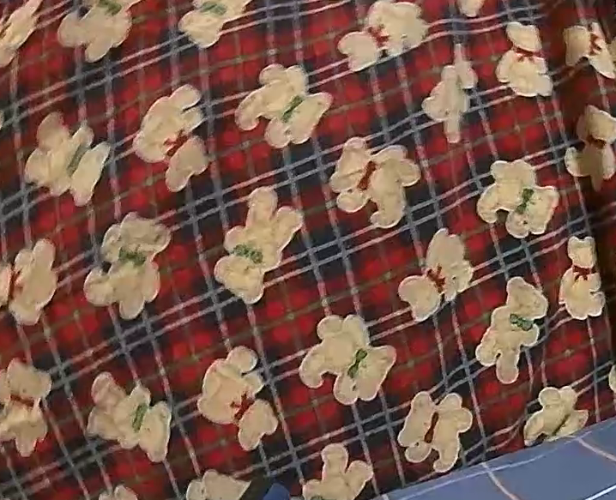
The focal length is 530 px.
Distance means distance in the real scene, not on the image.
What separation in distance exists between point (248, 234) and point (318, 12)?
0.20 m

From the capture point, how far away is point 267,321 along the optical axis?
0.41 meters

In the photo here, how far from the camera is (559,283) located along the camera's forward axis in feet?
1.42

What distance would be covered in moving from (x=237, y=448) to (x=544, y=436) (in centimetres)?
27.6

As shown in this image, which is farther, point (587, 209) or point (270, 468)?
point (587, 209)

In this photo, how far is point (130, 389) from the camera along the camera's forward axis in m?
0.40

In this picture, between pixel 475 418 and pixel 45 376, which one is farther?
pixel 475 418

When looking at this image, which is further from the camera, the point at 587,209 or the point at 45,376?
the point at 587,209

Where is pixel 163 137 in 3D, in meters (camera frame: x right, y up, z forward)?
(-0.119, 0.091, 0.407)

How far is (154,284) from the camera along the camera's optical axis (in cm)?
40.5

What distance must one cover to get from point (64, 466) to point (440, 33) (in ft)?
1.57

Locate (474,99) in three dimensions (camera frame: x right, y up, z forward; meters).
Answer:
(0.141, 0.138, 0.444)

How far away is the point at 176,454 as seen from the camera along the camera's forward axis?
40.3 centimetres

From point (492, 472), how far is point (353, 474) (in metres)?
0.12

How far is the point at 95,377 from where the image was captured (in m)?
0.39

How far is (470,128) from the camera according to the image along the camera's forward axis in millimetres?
439

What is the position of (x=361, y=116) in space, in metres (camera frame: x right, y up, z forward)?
(0.039, 0.110, 0.425)

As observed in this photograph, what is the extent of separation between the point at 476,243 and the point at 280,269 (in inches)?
6.58

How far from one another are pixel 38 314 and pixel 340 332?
0.821ft

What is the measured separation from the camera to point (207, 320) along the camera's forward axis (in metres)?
0.41

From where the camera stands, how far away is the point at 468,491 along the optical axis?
1.220 feet
